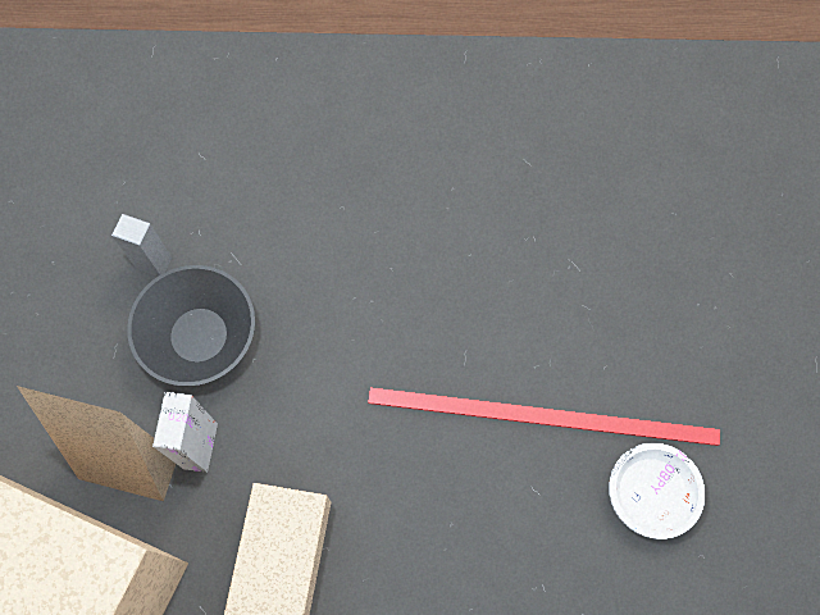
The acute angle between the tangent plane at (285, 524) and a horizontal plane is 0 degrees.
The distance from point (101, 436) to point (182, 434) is 2 in.
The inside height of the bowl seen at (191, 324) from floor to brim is 1 in.
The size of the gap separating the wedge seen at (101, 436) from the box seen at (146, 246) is 5 in.
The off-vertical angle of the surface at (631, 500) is 90 degrees.
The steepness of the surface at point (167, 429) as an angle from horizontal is 0 degrees.
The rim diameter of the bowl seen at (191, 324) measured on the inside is 4 in.
